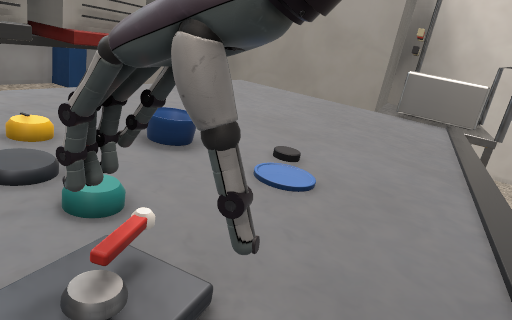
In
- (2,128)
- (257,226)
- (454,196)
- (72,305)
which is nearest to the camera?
(72,305)

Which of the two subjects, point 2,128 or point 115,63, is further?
point 2,128

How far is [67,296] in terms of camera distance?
0.245 meters

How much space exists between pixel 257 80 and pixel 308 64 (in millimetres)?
521

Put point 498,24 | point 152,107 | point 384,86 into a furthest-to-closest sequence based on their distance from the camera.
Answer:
point 498,24 > point 384,86 > point 152,107

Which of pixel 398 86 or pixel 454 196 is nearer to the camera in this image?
pixel 454 196

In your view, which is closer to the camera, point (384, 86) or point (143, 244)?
point (143, 244)

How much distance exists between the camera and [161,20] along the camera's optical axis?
7.44 inches

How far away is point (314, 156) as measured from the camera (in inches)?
31.37

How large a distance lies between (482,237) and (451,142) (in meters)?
0.826

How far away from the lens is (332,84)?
322.8cm

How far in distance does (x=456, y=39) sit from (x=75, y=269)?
179.57 inches

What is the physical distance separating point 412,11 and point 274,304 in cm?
412.4

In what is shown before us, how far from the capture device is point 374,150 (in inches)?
37.57

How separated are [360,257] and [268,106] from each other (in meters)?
0.928

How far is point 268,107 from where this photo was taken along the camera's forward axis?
1.280 m

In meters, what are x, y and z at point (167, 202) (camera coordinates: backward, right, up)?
(-0.469, -0.114, -0.055)

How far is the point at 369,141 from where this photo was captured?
1049mm

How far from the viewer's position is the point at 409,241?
1.606 ft

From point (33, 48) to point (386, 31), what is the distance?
396.2 centimetres

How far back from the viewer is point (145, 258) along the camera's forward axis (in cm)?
31.6

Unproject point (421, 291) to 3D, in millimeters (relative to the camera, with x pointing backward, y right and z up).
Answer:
(-384, 174, -138)

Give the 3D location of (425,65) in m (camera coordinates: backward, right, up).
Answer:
(-4.136, 1.919, 1.070)
